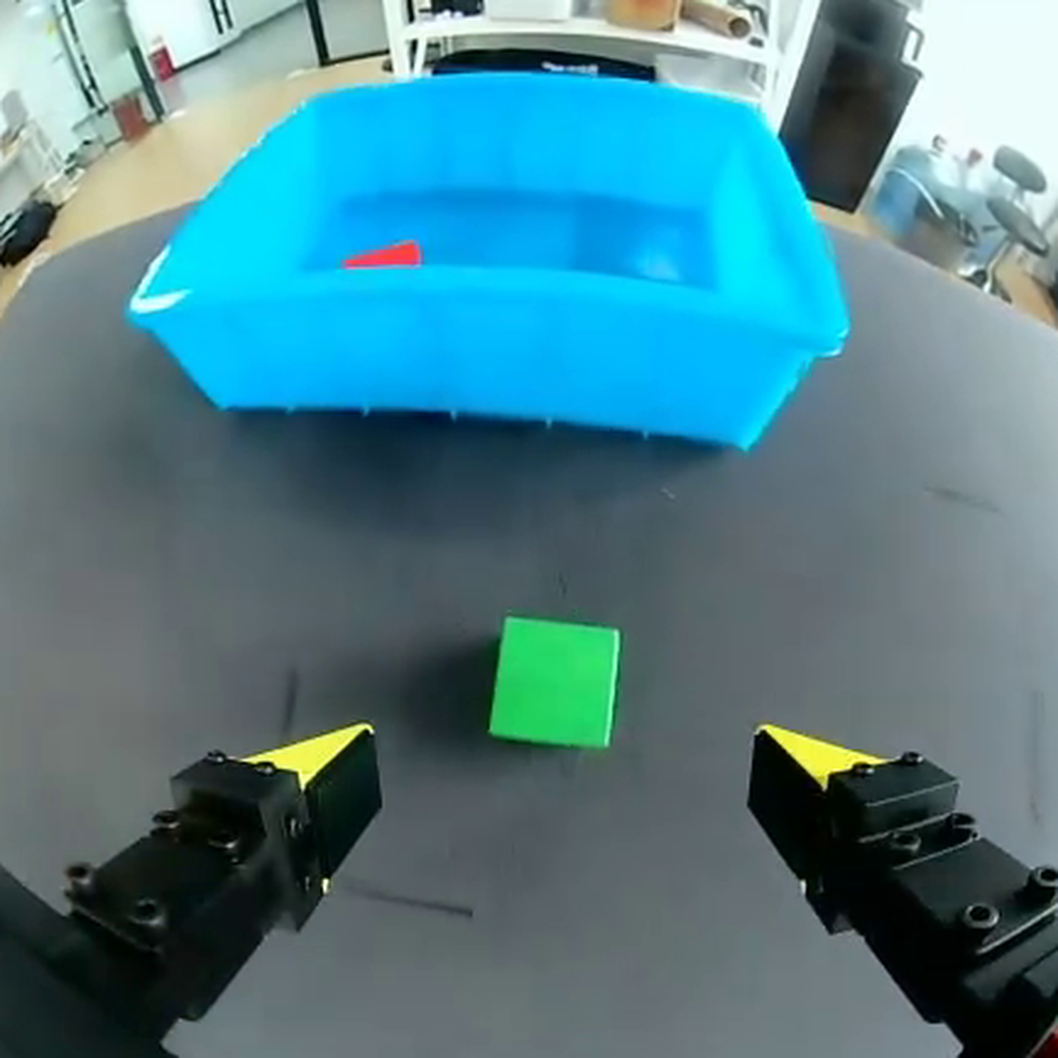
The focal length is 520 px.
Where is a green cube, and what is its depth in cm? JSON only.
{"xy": [557, 664], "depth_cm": 12.9}
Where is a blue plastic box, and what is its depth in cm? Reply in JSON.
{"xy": [667, 187], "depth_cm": 21.5}
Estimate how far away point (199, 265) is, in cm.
13.2
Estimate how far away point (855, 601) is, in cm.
16.8
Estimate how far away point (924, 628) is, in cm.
16.6
